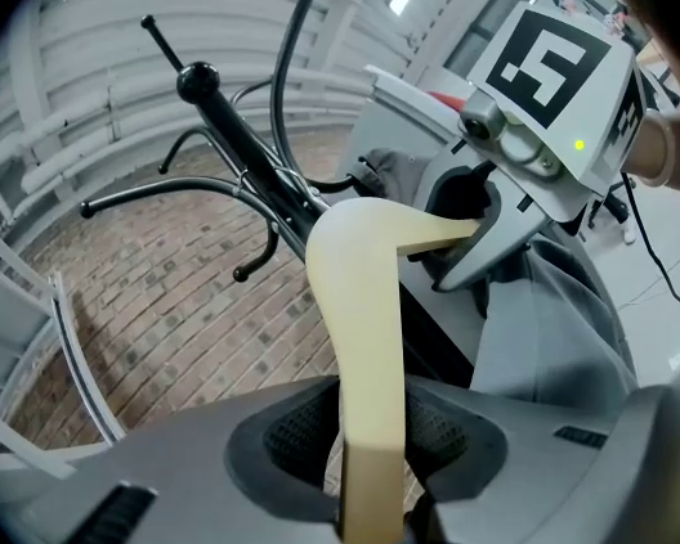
### Of the spot at (215,228) and the spot at (420,151), is the latter farther from the camera? (yes/no)
No.

### Give me the depth of the spot at (207,198). No need to be exact.
77 cm.

### what's the real distance the spot at (215,228) to the spot at (420,151)
No need to be exact.
75 cm.

